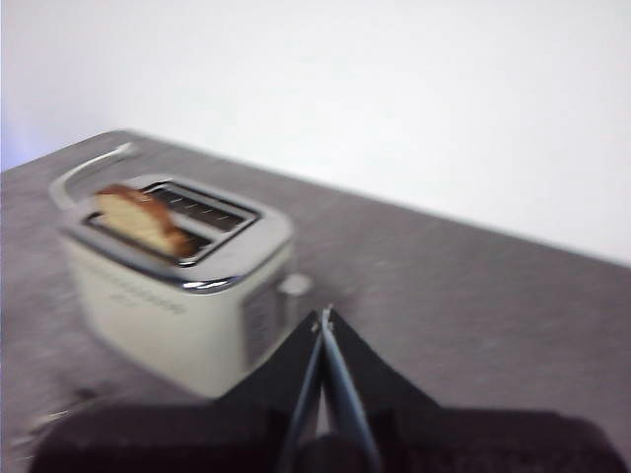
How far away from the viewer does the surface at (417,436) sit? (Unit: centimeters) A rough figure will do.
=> Approximately 5 centimetres.
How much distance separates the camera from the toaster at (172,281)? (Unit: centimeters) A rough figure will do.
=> Looks like 41 centimetres.
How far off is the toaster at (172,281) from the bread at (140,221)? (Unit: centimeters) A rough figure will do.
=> I get 7 centimetres.
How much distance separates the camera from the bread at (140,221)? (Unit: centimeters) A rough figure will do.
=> Roughly 44 centimetres from the viewpoint.
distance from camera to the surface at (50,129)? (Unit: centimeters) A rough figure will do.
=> Depth: 133 centimetres.
